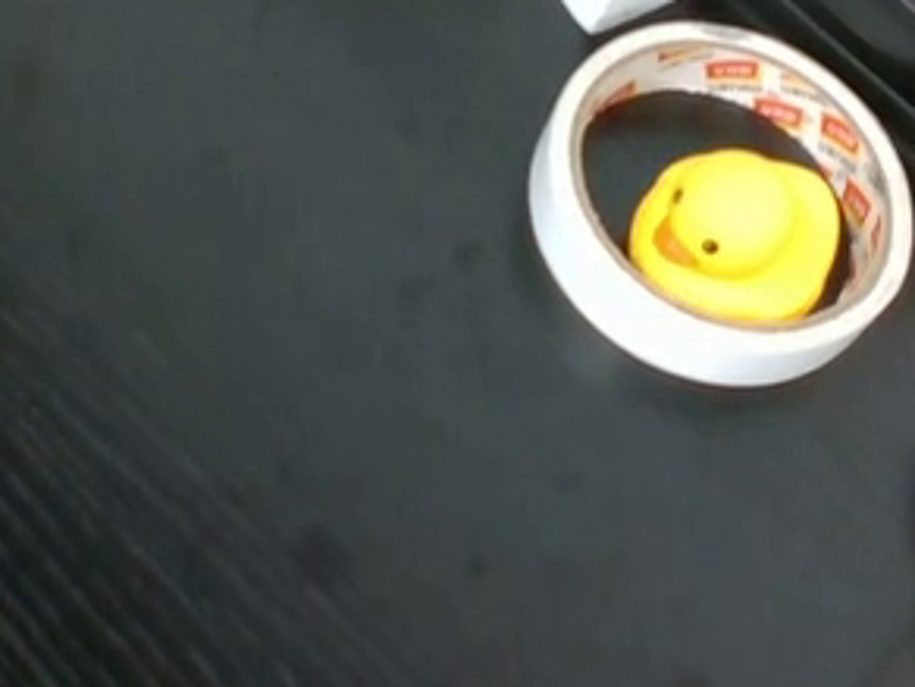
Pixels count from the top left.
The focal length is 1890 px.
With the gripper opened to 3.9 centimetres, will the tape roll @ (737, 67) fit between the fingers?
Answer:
no
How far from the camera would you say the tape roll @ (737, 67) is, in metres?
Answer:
Roughly 0.483 metres from the viewpoint.
